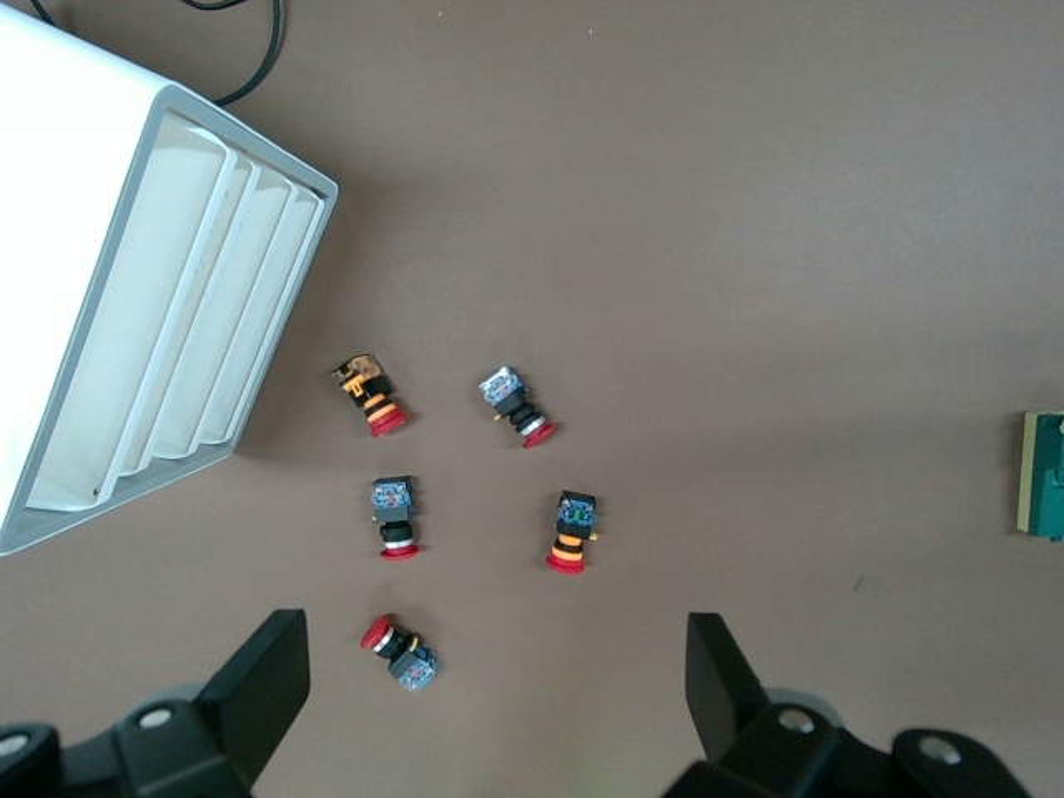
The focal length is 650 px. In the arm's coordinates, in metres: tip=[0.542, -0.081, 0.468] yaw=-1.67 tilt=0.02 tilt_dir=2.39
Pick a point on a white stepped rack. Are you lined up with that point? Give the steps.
White stepped rack: at (160, 236)
Spot straight below the gripper: (532, 423)
Error right in the picture ≈ -0.212 m
Error up in the picture ≈ 0.144 m
Picture right, in the arm's axes = (cos(yaw), sin(yaw)) = (cos(-1.67), sin(-1.67)) = (-0.099, -0.995)
Picture up, in the arm's axes = (-sin(yaw), cos(yaw)) = (0.995, -0.099)
Move = error right × picture right + error up × picture up = -0.212 × (-0.099, -0.995) + 0.144 × (0.995, -0.099) = (0.164, 0.197) m
Target = tip + move = (0.542, -0.081) + (0.164, 0.197) = (0.706, 0.116) m
Distance to move = √(0.164² + 0.197²) = 0.256 m
Lined up (within 0.02 m)? 0.256 ≥ 0.02, so no
